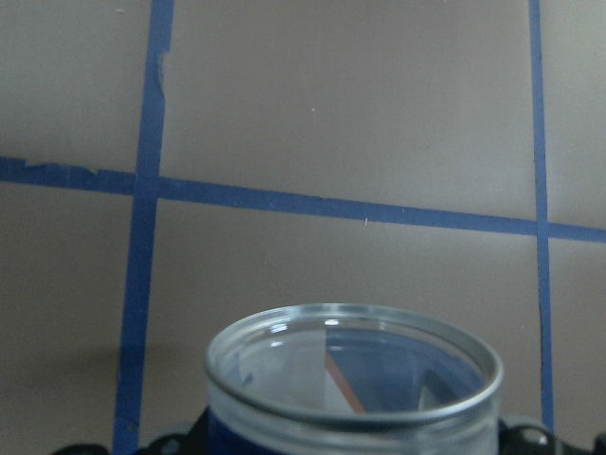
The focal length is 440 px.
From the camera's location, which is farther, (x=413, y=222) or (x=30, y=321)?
(x=413, y=222)

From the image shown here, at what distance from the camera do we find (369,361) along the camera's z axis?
0.654ft

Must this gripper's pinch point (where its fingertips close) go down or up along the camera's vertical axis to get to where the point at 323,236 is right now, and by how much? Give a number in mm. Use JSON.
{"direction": "up", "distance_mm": 54}

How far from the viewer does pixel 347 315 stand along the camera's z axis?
0.660ft

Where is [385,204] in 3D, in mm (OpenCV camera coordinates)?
(43, -13, 234)

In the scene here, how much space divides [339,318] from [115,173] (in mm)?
116

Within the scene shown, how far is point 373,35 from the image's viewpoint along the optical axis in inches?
9.54

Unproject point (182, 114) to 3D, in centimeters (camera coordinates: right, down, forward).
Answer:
(-5.5, -5.2, 20.0)

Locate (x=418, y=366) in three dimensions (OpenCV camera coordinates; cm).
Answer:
(5.5, 6.5, 20.9)

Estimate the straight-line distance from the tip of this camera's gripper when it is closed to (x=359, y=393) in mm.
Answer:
38

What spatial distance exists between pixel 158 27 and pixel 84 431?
175 millimetres

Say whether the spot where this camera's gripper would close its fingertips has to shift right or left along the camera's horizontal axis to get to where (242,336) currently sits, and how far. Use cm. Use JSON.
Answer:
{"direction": "left", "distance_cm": 3.8}

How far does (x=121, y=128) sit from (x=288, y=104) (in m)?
0.079

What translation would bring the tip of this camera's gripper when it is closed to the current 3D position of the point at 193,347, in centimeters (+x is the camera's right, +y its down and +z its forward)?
(-6.0, -0.6, 3.1)

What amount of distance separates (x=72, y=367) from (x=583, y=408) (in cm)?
29.2

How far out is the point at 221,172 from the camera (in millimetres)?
203

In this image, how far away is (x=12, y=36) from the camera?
0.582ft

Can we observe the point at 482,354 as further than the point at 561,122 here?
No

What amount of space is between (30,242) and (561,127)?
0.312m

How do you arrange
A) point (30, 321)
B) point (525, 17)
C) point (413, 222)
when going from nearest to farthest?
1. point (30, 321)
2. point (413, 222)
3. point (525, 17)

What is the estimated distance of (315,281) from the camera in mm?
216

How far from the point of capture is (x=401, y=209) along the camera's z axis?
0.779 feet

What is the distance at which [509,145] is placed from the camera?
27.2cm

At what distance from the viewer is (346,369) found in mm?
196

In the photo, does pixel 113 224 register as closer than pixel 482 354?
Yes

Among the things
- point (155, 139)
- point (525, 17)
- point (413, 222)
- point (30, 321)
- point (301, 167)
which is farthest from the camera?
point (525, 17)

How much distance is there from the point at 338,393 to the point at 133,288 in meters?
0.099
